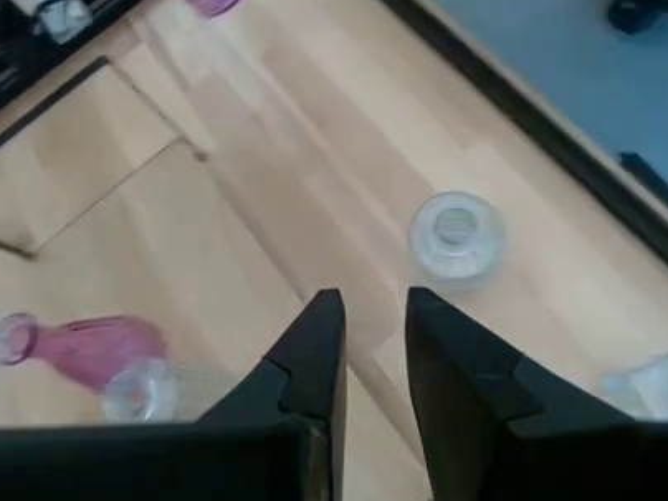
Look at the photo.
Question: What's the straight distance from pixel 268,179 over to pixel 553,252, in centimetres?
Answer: 28.1 centimetres

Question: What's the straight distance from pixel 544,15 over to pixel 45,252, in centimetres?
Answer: 141.0 centimetres

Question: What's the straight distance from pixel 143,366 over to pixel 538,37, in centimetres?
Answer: 143.2 centimetres

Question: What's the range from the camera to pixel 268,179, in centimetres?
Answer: 55.4 centimetres

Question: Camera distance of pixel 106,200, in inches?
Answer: 21.4 inches

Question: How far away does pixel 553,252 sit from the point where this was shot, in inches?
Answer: 18.6 inches

